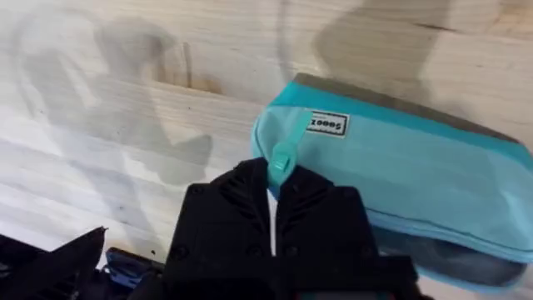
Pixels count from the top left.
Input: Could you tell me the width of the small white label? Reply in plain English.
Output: Around 1.6 cm across.
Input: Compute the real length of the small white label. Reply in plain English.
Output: Roughly 2.5 cm.
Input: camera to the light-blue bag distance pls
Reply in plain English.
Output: It's roughly 20.5 cm from the lens.
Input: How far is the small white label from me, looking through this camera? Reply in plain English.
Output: The small white label sits about 21.3 cm away.
